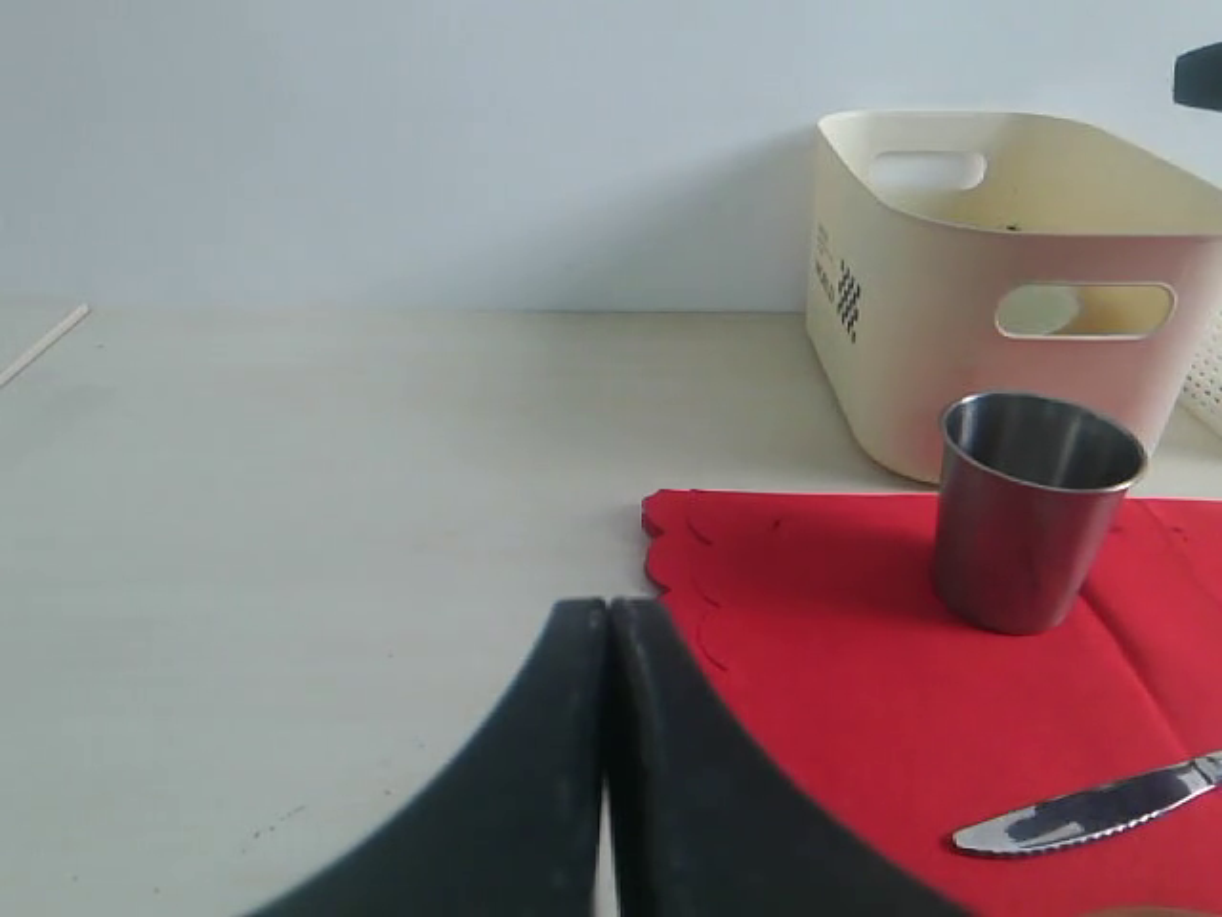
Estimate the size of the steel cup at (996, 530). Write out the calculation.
Real span ≈ 9.8 cm
Edge pixels: (954, 613), (1065, 401)
Span in pixels = sqrt((1065 - 954)^2 + (613 - 401)^2) = 239 px
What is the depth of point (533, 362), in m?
0.60
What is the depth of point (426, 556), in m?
0.43
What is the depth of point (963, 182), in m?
0.61
